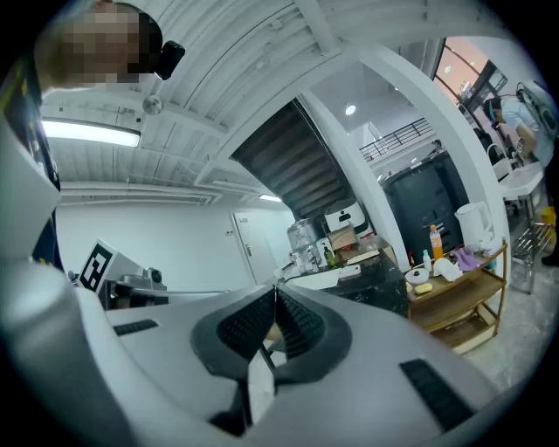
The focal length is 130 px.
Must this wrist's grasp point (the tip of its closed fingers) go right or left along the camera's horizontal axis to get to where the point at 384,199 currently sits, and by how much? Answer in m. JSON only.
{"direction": "right", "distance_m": 0.852}

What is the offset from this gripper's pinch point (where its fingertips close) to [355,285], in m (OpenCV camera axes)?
(0.331, 0.222, 0.376)

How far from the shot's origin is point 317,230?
214.9 cm

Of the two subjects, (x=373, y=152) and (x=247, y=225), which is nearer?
(x=247, y=225)

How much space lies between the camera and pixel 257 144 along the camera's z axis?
1.847m

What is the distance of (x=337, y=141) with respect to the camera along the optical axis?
47.45 inches

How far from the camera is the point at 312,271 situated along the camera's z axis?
3.186ft

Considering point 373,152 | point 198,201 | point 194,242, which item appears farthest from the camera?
point 373,152

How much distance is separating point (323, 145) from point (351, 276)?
2.072m

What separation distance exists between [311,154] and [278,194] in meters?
0.983

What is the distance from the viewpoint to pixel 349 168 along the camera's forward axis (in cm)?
143.3

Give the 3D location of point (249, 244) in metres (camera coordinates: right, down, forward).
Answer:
(-0.755, 0.615, 3.264)

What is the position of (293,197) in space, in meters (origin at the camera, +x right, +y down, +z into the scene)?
(0.298, -0.491, 2.762)

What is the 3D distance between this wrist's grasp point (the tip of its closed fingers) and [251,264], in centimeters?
318.8

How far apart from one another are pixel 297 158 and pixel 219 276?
8.563 feet

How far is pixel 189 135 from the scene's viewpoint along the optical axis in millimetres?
1408

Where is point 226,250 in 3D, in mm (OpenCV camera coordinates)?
(-1138, 640, 2710)

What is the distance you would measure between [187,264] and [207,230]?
83.1 centimetres

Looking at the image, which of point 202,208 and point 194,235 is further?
point 202,208

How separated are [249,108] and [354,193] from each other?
2.462 metres

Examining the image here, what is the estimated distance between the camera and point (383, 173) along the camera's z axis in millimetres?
4132

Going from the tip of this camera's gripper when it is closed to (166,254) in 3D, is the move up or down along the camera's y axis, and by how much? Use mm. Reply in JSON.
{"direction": "down", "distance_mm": 505}

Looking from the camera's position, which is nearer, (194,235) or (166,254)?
(166,254)

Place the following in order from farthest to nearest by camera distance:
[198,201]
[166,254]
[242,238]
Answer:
[242,238] → [198,201] → [166,254]

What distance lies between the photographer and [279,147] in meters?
1.960

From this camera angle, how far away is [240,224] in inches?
130.11

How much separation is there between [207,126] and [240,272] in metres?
2.726
